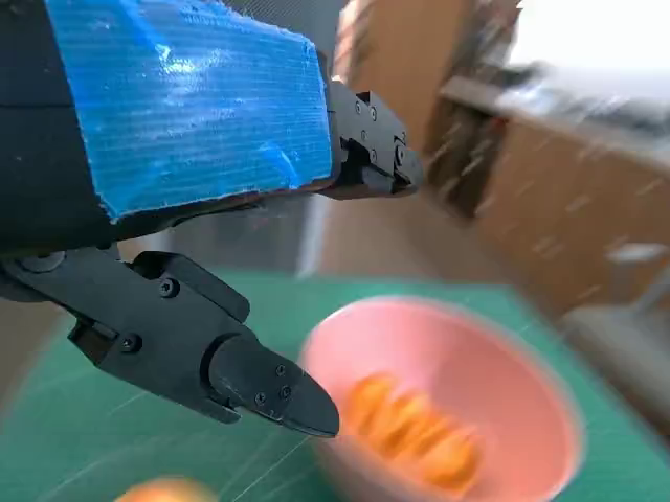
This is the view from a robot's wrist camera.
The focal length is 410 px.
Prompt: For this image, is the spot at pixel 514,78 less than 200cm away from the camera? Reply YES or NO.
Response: NO

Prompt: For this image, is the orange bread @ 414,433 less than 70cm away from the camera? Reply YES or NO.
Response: YES

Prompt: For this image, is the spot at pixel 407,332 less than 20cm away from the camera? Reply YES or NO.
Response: NO

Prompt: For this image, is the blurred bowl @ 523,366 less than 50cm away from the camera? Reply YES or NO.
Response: YES

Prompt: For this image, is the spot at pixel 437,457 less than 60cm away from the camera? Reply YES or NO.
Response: YES

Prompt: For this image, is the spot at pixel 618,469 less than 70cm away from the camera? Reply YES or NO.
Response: YES

